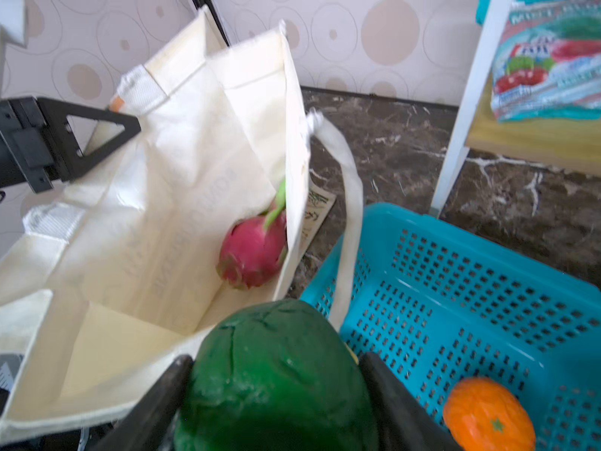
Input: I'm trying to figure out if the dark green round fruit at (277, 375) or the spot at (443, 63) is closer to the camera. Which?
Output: dark green round fruit at (277, 375)
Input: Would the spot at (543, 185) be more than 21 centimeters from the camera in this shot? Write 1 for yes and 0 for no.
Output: 1
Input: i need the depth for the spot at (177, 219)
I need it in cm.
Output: 33.3
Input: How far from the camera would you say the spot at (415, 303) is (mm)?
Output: 349
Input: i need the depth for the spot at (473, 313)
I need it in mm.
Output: 315
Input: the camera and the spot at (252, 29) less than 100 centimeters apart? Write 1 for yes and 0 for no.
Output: 1
